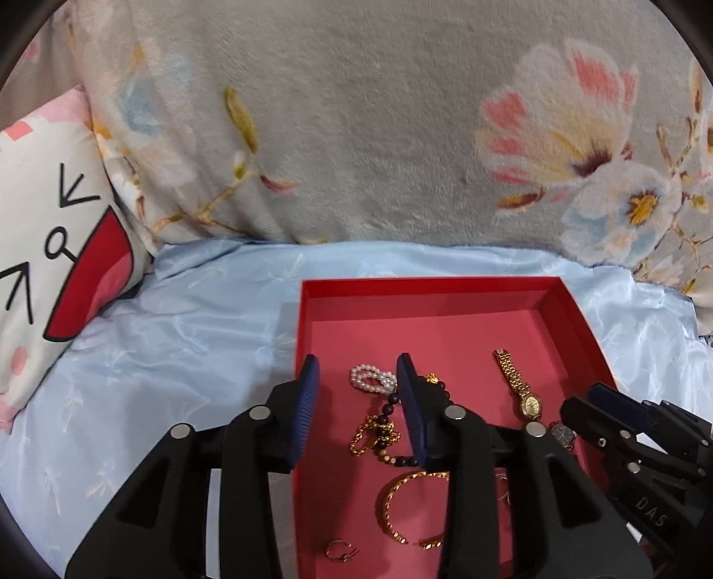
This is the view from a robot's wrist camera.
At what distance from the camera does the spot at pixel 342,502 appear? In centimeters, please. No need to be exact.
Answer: 13 centimeters.
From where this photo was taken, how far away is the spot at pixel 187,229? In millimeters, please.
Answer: 315 millimeters.
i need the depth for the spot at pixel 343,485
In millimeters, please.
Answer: 142 millimeters.
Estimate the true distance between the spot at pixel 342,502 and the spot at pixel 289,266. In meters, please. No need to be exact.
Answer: 0.22 meters.
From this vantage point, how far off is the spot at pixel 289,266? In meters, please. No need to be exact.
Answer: 0.28 meters.
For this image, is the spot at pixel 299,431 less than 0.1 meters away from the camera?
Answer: Yes.
